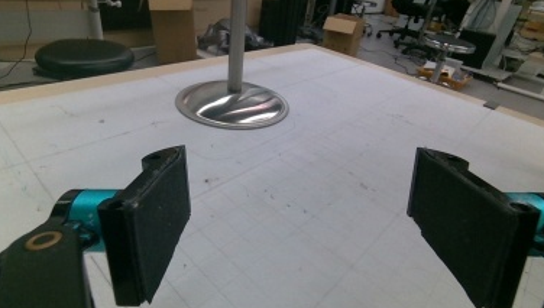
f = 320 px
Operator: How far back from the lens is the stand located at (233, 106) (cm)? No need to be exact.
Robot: 39 centimeters
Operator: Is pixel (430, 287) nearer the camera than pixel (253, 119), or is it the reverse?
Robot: Pixel (430, 287)
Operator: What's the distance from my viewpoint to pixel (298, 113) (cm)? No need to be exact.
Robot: 42 centimeters
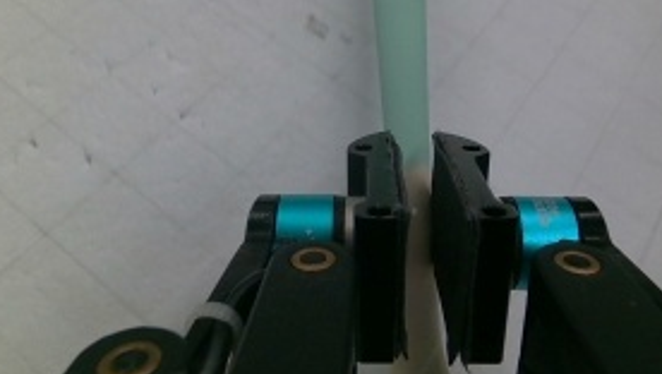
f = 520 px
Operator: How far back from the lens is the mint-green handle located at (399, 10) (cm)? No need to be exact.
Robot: 11 centimeters
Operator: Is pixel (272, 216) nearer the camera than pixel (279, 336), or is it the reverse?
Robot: Pixel (279, 336)
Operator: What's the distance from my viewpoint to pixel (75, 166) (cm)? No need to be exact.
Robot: 13 centimeters
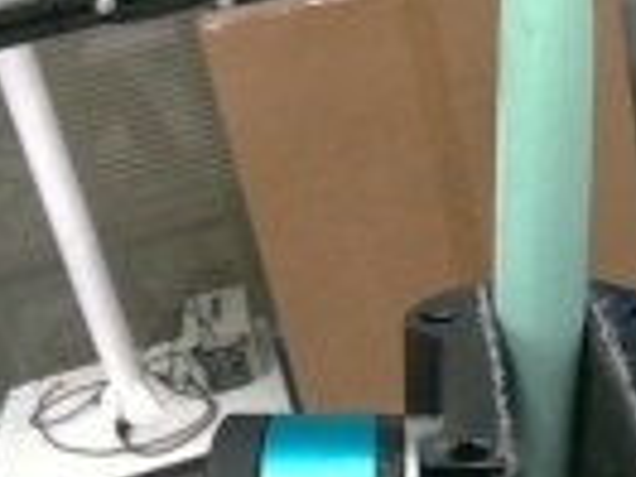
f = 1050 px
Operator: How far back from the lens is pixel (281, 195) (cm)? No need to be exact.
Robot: 193 centimeters
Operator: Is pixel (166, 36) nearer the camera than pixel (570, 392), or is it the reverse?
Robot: Pixel (570, 392)
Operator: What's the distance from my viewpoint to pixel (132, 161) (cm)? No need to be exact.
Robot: 254 centimeters
